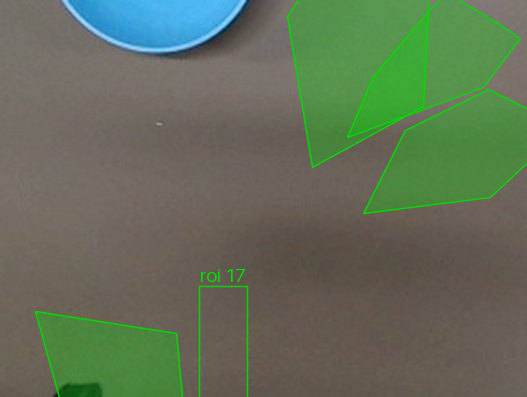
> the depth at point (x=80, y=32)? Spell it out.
Fifty-five centimetres.
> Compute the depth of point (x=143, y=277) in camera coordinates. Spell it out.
Fifty-nine centimetres.
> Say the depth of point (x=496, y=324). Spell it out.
Fifty-six centimetres.
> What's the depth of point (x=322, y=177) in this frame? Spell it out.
Fifty-five centimetres.
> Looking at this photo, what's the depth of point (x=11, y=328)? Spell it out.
Sixty-two centimetres.
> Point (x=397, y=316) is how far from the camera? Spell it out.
Fifty-seven centimetres.
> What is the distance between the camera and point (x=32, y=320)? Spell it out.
Sixty-two centimetres.
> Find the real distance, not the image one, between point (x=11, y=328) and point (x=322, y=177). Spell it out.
Twenty-six centimetres.
